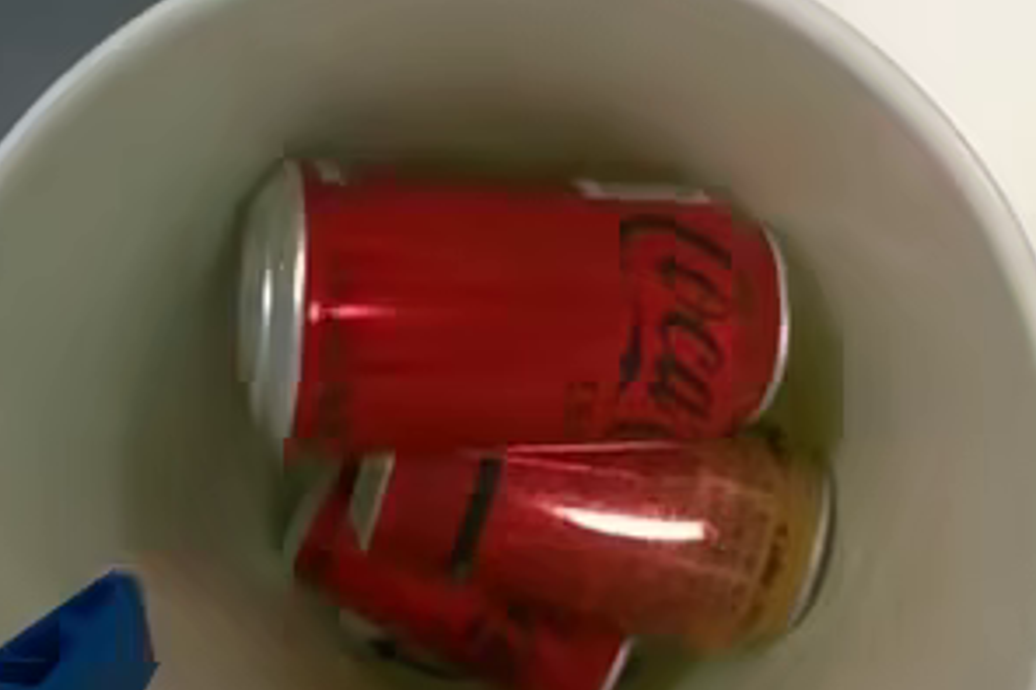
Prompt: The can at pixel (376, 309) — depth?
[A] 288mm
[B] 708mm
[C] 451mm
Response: A

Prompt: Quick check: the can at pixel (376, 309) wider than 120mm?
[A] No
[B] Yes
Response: A

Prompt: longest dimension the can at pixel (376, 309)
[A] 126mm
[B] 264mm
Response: A

